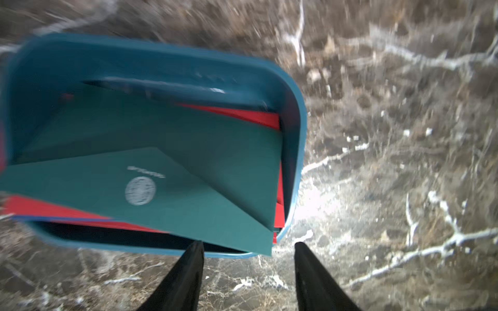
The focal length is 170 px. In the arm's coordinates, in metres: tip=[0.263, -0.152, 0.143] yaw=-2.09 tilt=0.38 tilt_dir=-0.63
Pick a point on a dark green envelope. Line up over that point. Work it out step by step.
Dark green envelope: pixel (173, 203)
Going straight down, the gripper lands at: (242, 213)
Offset right in the picture ≈ -0.054 m
Offset up in the picture ≈ 0.007 m
Picture right, in the arm's axes = (cos(yaw), sin(yaw)) = (cos(-2.09), sin(-2.09)) = (-0.496, -0.868)
Picture up, in the arm's axes = (-sin(yaw), cos(yaw)) = (0.868, -0.496)
Move = offset right × picture right + offset up × picture up = -0.054 × (-0.496, -0.868) + 0.007 × (0.868, -0.496) = (0.033, 0.043) m
New position = tip + move = (0.263, -0.152) + (0.033, 0.043) = (0.296, -0.109) m
Distance to move = √(0.033² + 0.043²) = 0.054 m
Lined up before moving (within 0.02 m)? 0.054 ≥ 0.02, so no
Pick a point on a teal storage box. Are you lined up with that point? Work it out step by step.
Teal storage box: pixel (161, 71)
Going straight down, the gripper lands at: (242, 213)
Offset right in the picture ≈ -0.080 m
Offset up in the picture ≈ 0.118 m
Picture right, in the arm's axes = (cos(yaw), sin(yaw)) = (cos(-2.09), sin(-2.09)) = (-0.496, -0.868)
Picture up, in the arm's axes = (-sin(yaw), cos(yaw)) = (0.868, -0.496)
Move = offset right × picture right + offset up × picture up = -0.080 × (-0.496, -0.868) + 0.118 × (0.868, -0.496) = (0.142, 0.011) m
New position = tip + move = (0.263, -0.152) + (0.142, 0.011) = (0.405, -0.141) m
Distance to move = √(0.142² + 0.011²) = 0.142 m
Lined up (within 0.02 m)? 0.142 ≥ 0.02, so no
